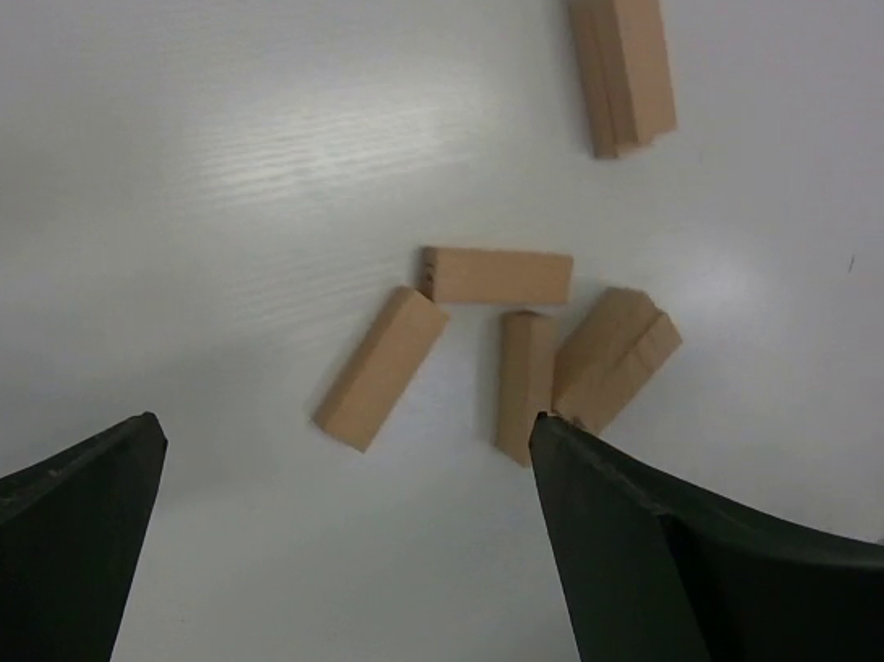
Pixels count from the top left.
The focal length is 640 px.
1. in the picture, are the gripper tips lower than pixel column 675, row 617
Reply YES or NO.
NO
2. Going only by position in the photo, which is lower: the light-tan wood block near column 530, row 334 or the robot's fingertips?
the robot's fingertips
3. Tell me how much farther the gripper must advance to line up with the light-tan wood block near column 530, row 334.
about 12.2 centimetres
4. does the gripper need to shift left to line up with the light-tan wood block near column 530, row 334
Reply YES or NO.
NO
